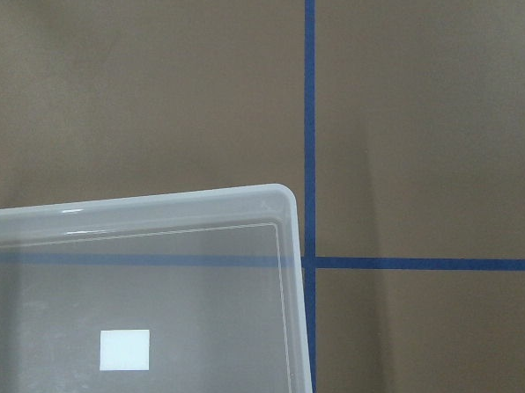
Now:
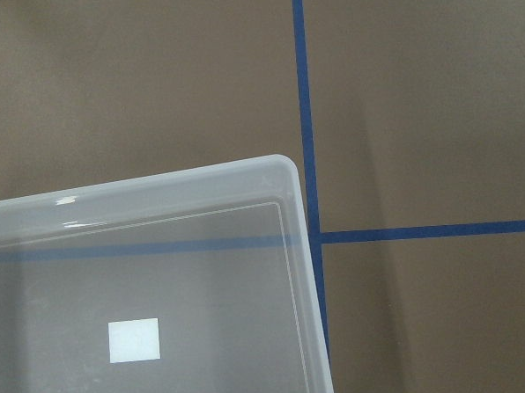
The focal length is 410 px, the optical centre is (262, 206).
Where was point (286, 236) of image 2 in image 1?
[282, 257]
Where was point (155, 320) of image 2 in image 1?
[147, 331]
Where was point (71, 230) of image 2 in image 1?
[72, 236]
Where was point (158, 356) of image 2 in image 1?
[147, 367]
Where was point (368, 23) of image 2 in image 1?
[378, 51]
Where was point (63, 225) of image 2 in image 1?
[64, 231]
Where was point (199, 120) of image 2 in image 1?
[204, 136]
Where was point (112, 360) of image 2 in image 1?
[102, 368]
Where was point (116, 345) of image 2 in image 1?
[107, 354]
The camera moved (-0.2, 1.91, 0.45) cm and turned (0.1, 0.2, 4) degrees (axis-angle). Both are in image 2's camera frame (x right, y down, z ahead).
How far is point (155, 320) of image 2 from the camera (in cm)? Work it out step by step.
Same point in image 1: (147, 331)
Lens distortion: small
With the camera's turn undone = (147, 331) rotated by (-0.1, -0.2, -4) degrees = (154, 340)
Parallax in y = 340 - 320 = 20 px
Pixels from centre = 340 - 206 = 134 px
Depth = (focal length * move down - pixels from centre * move ahead) / parallax = (410 * 1.91 - 134 * 0.45) / 20 = (783.1 - 60.3) / 20 = 722.8 / 20 = 36.1 cm
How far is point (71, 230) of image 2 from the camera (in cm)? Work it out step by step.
Same point in image 1: (72, 236)
Lens distortion: small
With the camera's turn undone = (72, 236) rotated by (-0.1, -0.2, -4) degrees = (73, 250)
Parallax in y = 250 - 230 = 20 px
Pixels from centre = 250 - 206 = 44 px
Depth = (focal length * move down - pixels from centre * move ahead) / parallax = (410 * 1.91 - 44 * 0.45) / 20 = (783.1 - 19.8) / 20 = 763.3 / 20 = 38.2 cm
